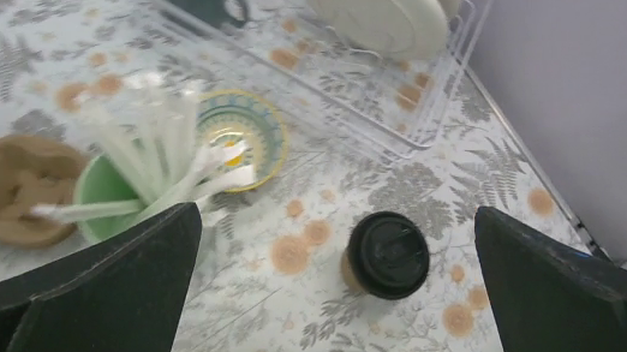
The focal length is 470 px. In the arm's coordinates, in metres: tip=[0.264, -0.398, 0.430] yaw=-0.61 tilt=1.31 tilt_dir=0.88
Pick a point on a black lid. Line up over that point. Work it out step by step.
Black lid: at (388, 249)
Where the gripper would land: (231, 325)
Gap right in the picture ≈ 0.139 m
Gap up in the picture ≈ 0.068 m
Picture right, in the arm's axes = (cos(yaw), sin(yaw)) = (cos(-0.61), sin(-0.61)) = (0.820, -0.573)
Picture up, in the arm's axes = (-sin(yaw), cos(yaw)) = (0.573, 0.820)
Move = gap right × picture right + gap up × picture up = 0.139 × (0.820, -0.573) + 0.068 × (0.573, 0.820) = (0.153, -0.024) m
Goal = tip + move = (0.264, -0.398) + (0.153, -0.024) = (0.417, -0.422) m
Length of the move = √(0.153² + (-0.024)²) = 0.155 m
Lined up before moving (within 0.02 m)? 0.155 ≥ 0.02, so no
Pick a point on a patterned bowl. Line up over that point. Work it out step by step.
Patterned bowl: at (231, 114)
Where the gripper would land: (231, 325)
Gap right in the picture ≈ -0.026 m
Gap up in the picture ≈ 0.237 m
Picture right, in the arm's axes = (cos(yaw), sin(yaw)) = (cos(-0.61), sin(-0.61)) = (0.820, -0.573)
Picture up, in the arm's axes = (-sin(yaw), cos(yaw)) = (0.573, 0.820)
Move = gap right × picture right + gap up × picture up = -0.026 × (0.820, -0.573) + 0.237 × (0.573, 0.820) = (0.114, 0.209) m
Goal = tip + move = (0.264, -0.398) + (0.114, 0.209) = (0.378, -0.189) m
Length of the move = √(0.114² + 0.209²) = 0.238 m
Lined up before moving (within 0.02 m)? 0.238 ≥ 0.02, so no
